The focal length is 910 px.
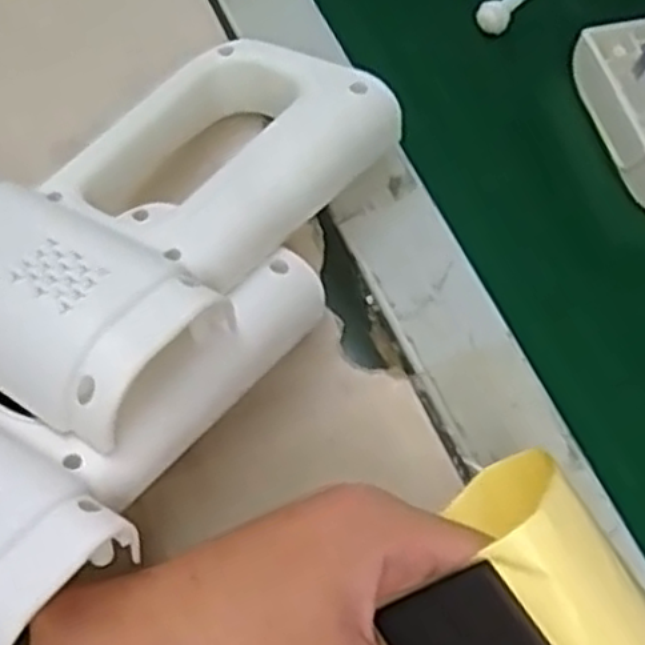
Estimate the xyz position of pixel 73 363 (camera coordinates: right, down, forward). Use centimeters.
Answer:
(-7.7, 1.3, 27.3)

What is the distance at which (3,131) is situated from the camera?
17.03 inches

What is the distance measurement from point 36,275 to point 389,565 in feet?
0.458

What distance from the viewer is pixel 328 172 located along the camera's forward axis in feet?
1.114

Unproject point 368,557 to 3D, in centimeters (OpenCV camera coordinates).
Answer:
(1.2, 6.7, 27.1)

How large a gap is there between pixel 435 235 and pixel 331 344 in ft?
0.212

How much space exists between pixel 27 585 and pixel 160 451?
0.064 metres

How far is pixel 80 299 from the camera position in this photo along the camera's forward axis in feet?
0.913

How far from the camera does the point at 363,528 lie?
0.275 metres

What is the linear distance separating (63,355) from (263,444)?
0.336 ft

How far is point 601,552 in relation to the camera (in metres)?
0.306

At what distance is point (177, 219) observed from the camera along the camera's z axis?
32.1cm

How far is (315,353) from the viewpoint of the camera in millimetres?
350

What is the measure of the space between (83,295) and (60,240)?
0.029 m

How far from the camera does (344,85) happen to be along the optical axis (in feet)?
1.143

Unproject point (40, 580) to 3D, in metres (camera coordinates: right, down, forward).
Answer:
(-0.077, 0.070, 0.242)

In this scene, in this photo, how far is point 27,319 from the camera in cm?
28.0
